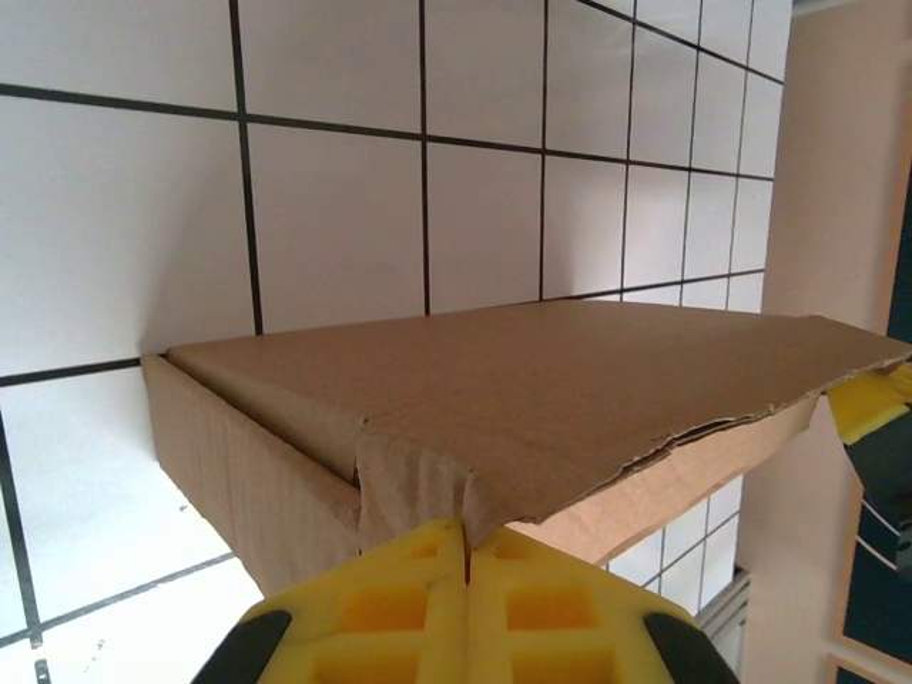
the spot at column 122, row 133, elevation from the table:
0.00 m
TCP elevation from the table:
0.19 m
